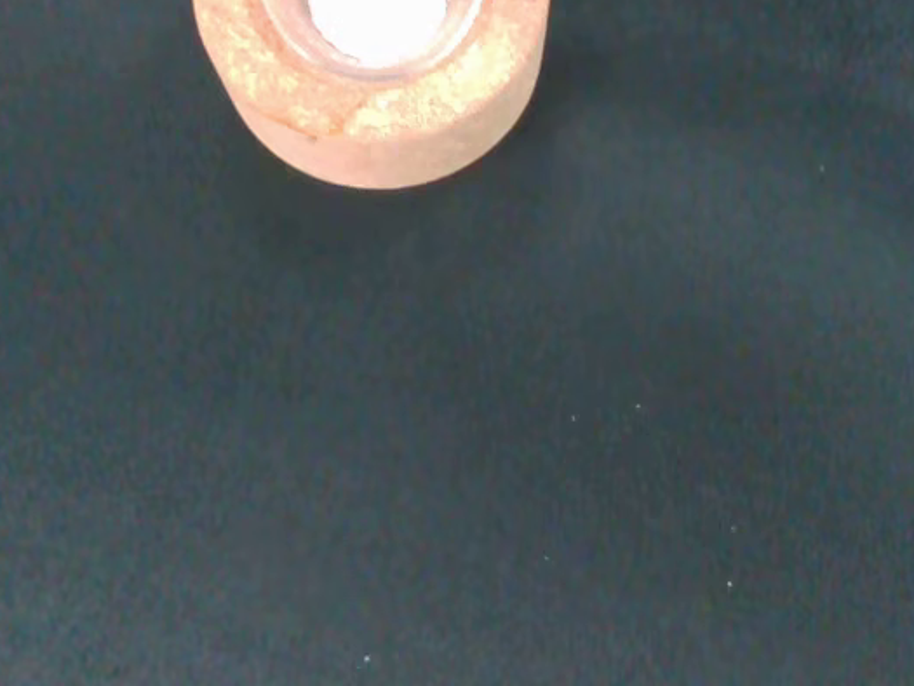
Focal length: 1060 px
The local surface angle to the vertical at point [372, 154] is 2 deg.
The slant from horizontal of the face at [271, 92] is 4 deg.
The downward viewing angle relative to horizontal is 78 deg.
